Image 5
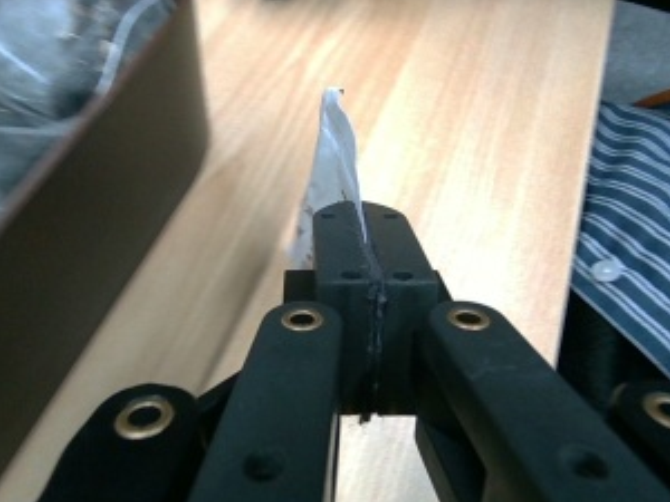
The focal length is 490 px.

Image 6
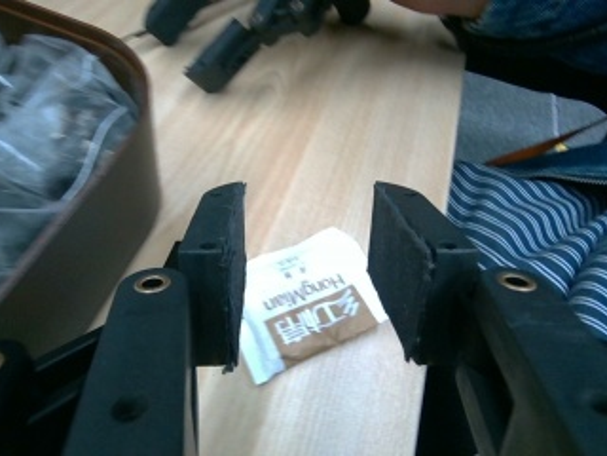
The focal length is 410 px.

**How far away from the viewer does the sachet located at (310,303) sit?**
0.177 meters

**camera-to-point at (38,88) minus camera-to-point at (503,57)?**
-0.175 meters

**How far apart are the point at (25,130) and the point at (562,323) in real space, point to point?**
0.153 meters

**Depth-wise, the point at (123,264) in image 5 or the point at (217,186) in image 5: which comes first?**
the point at (123,264) in image 5

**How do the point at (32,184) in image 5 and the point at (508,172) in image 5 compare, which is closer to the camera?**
the point at (32,184) in image 5

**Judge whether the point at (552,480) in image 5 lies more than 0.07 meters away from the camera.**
nope

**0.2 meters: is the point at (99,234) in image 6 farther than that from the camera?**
nope

